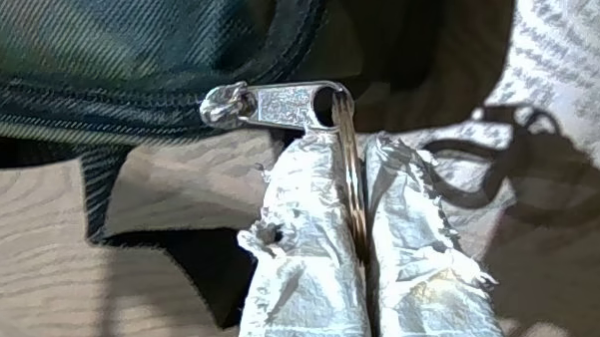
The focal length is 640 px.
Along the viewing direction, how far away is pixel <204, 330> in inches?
14.0 inches.
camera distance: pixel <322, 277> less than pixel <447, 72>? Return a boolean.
True
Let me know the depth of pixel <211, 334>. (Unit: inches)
14.0 inches.
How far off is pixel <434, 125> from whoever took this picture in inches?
11.7 inches.
